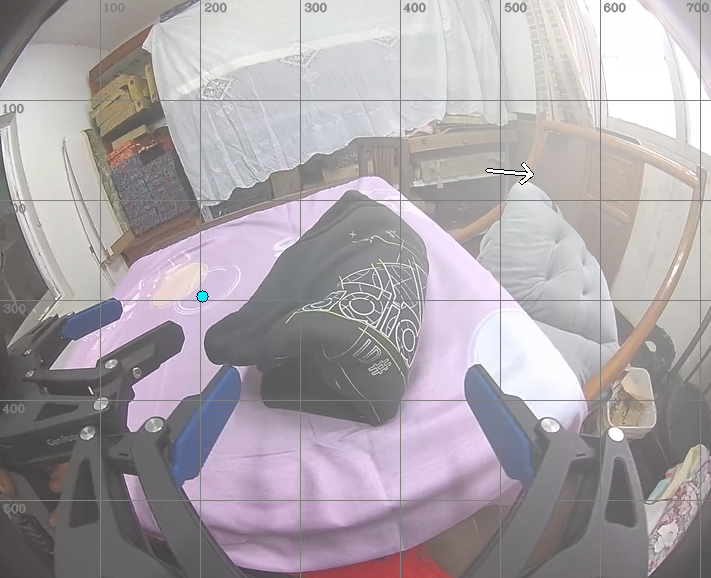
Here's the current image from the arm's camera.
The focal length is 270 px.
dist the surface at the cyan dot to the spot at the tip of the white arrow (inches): 35.2
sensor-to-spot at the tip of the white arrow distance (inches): 24.6
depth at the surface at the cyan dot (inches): 17.1
